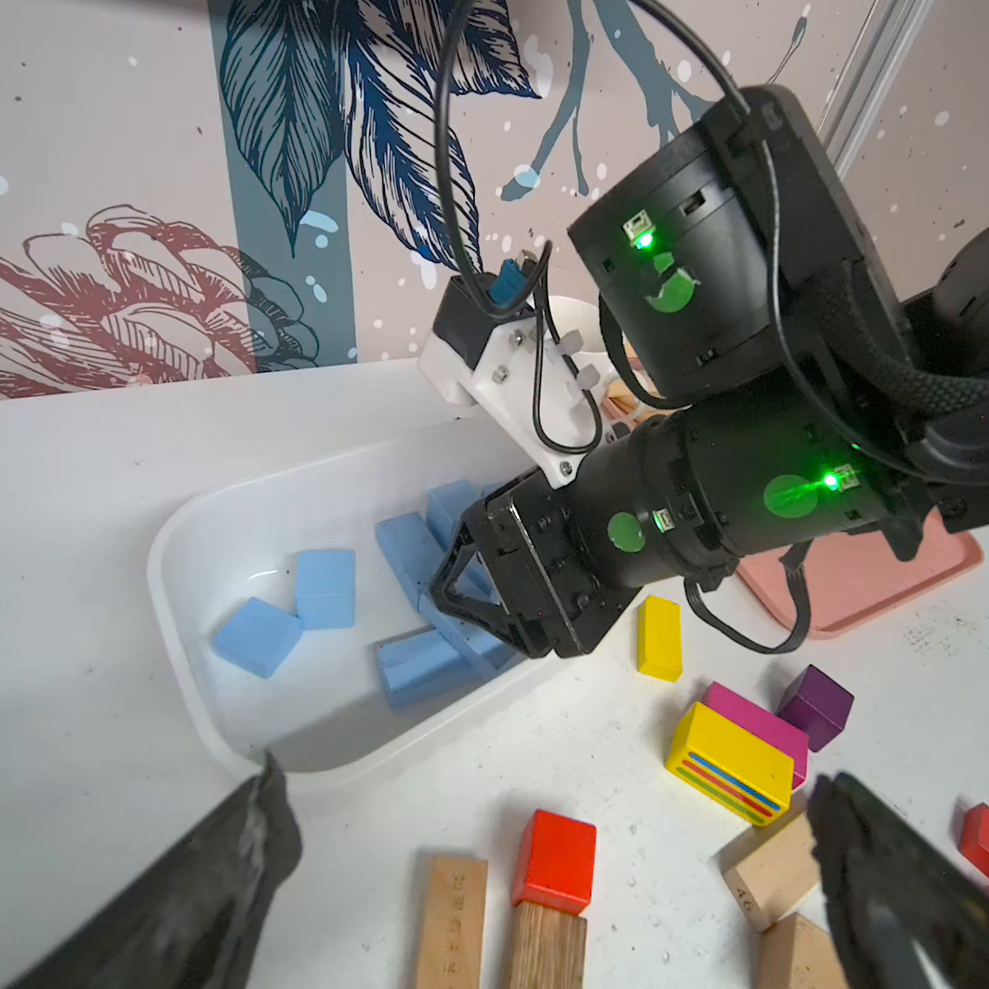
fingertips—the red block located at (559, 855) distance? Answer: 17.5 cm.
